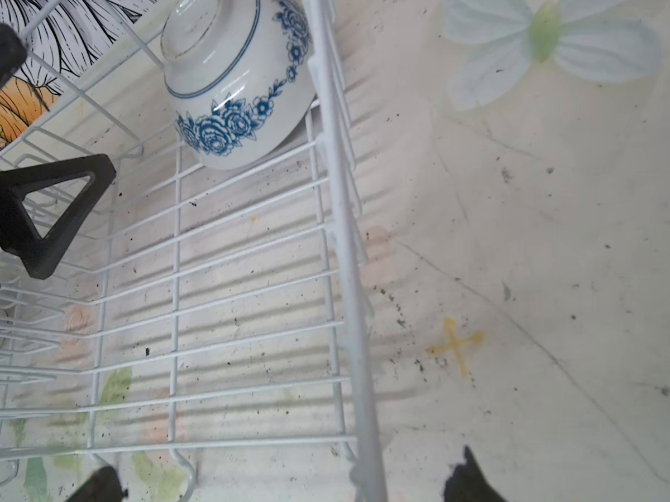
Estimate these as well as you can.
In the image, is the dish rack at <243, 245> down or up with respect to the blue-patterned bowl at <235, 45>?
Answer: down
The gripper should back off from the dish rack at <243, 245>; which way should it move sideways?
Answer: right
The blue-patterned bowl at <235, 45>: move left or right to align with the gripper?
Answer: right
